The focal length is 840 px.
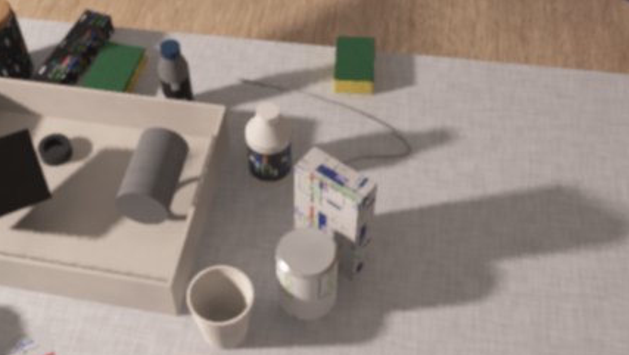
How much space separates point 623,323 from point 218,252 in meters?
0.52

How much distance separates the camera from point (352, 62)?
131.0cm

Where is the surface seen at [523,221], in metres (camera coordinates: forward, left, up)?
(1.179, -0.283, -0.059)

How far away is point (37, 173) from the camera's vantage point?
43.57 inches

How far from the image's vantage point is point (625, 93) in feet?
4.34

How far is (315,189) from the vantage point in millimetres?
1019

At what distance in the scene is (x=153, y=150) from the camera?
110.5cm

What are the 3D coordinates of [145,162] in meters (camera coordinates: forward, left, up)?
(1.093, 0.222, 0.019)

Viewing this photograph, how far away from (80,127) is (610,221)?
77.5 centimetres

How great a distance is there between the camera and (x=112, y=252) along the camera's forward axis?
1.14 meters

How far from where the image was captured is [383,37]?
2343mm

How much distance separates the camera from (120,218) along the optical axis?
46.00 inches

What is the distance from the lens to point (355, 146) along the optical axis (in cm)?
125.5

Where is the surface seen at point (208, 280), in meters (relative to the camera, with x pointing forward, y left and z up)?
(1.034, 0.130, -0.127)

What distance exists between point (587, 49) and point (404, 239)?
4.520ft
